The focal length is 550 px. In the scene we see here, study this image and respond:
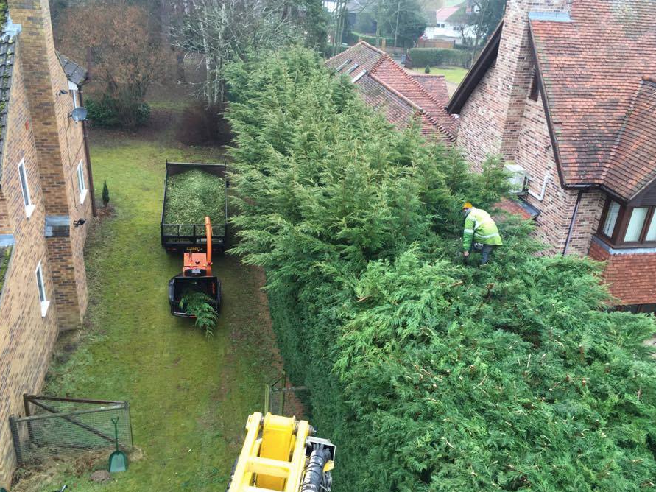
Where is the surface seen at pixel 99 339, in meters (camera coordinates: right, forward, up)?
(-6.53, 15.80, -2.69)

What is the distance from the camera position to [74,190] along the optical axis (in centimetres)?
1705

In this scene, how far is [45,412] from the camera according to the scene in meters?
13.0

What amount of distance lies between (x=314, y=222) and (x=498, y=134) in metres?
8.62

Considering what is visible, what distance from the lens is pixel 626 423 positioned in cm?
734

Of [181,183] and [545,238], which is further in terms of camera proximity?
[181,183]

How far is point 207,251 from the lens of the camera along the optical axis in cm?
1844

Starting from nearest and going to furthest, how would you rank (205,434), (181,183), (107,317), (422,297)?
(422,297) → (205,434) → (107,317) → (181,183)

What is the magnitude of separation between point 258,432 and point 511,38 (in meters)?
13.4

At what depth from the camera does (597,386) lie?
7.69 metres

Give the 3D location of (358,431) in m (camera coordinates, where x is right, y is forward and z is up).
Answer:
(0.49, 8.72, -2.93)

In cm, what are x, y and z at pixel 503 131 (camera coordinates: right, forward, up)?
(534, 1669, 349)

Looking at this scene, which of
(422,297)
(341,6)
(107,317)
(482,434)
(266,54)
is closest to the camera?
(482,434)

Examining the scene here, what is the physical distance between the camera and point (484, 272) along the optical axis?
10.4m

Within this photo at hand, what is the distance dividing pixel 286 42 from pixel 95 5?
39.7ft

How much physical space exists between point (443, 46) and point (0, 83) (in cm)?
7003

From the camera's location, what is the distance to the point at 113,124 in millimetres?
33713

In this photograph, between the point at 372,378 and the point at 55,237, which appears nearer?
the point at 372,378

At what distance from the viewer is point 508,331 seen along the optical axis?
9.19 meters

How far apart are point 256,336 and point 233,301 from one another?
2.07 meters

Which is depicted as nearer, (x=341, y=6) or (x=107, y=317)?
(x=107, y=317)

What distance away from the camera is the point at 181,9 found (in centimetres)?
4023

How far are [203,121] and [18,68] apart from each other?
2027cm
